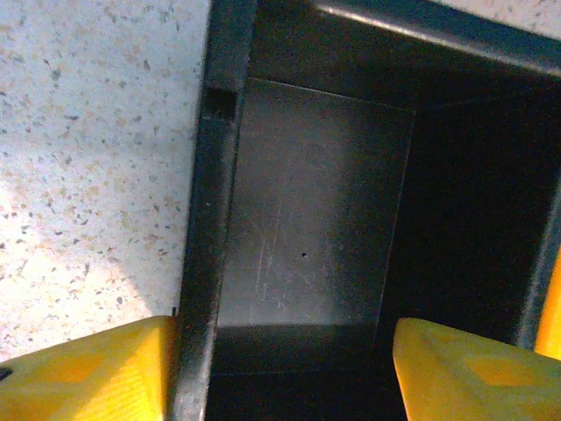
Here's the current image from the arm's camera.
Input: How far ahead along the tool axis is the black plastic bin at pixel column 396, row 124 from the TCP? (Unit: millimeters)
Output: 106
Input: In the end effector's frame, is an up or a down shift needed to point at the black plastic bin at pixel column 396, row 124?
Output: up
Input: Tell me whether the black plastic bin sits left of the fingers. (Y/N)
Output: N
